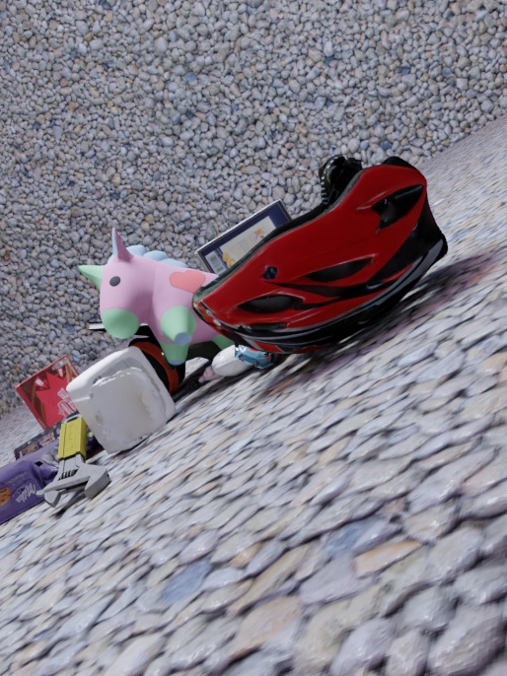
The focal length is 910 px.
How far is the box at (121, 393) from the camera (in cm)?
107.9
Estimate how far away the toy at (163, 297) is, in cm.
115.4
